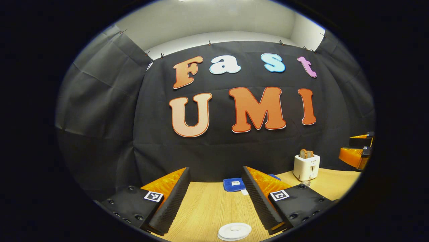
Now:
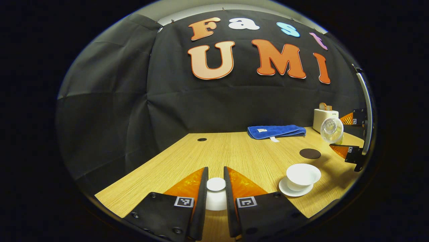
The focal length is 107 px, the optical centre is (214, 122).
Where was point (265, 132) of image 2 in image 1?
[237, 186]
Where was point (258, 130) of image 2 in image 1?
[232, 183]
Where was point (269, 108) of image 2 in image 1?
[244, 161]
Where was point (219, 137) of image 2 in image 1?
[195, 187]
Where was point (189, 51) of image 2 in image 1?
[170, 102]
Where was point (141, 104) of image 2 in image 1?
[128, 150]
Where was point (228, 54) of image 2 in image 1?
[204, 110]
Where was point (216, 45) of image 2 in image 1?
[194, 98]
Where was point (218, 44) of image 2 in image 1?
[195, 97]
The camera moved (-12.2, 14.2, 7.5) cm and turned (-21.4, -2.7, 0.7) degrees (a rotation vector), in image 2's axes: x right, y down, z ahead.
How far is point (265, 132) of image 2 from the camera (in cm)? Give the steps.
Match in image 1: (237, 186)
Lens distortion: too large to triangulate
Estimated depth ≈ 57.2 cm
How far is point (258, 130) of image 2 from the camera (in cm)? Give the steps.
Match in image 1: (232, 183)
Lens distortion: too large to triangulate
Estimated depth ≈ 61.2 cm
